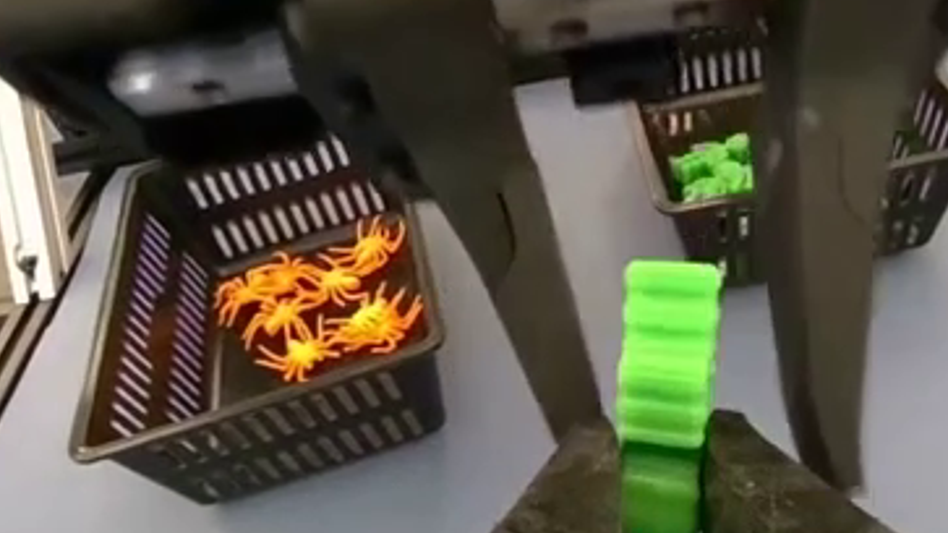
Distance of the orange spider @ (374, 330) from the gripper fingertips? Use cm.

22.9 centimetres.

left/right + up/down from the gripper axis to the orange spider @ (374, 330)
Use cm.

Left by 8.7 centimetres, down by 5.9 centimetres.

